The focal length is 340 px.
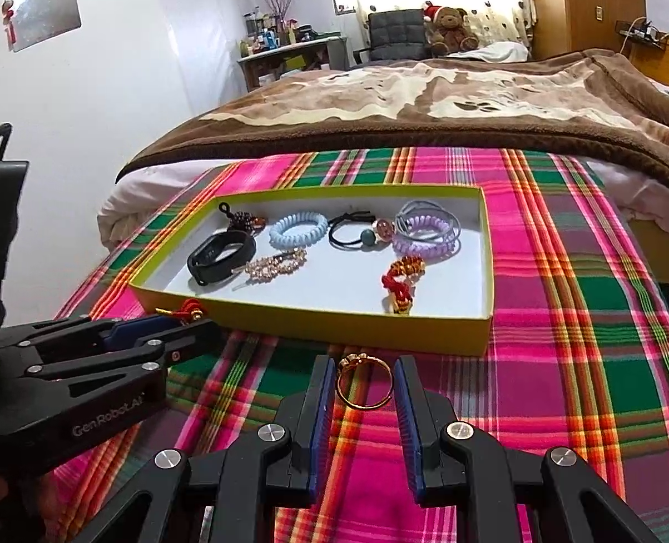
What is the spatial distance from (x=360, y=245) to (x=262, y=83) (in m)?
2.526

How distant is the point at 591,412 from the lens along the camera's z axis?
0.134 metres

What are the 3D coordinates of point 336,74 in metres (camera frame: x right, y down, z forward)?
(-0.009, -1.061, 1.626)

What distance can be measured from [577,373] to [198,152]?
0.788 meters

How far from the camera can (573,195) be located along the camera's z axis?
28.4cm

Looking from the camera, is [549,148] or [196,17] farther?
[196,17]

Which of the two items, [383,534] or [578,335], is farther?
[578,335]

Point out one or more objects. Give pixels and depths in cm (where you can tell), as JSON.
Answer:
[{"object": "charm", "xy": [189, 309], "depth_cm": 22.0}, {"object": "gold ring", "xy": [364, 387]}, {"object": "tray wall", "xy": [364, 336], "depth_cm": 19.5}]

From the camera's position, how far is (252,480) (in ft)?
0.203

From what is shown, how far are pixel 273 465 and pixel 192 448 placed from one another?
0.133 meters

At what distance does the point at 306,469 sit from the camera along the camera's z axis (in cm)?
7.0

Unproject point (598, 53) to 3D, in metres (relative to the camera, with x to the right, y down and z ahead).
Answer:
(1.309, -1.146, 1.079)

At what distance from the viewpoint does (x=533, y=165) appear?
341mm

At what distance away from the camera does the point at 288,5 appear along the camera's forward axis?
2146 millimetres

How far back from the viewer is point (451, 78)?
3.788 ft

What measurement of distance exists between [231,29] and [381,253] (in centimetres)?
264.4

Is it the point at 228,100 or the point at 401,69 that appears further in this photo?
the point at 228,100

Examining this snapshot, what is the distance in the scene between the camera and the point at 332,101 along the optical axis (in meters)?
0.974
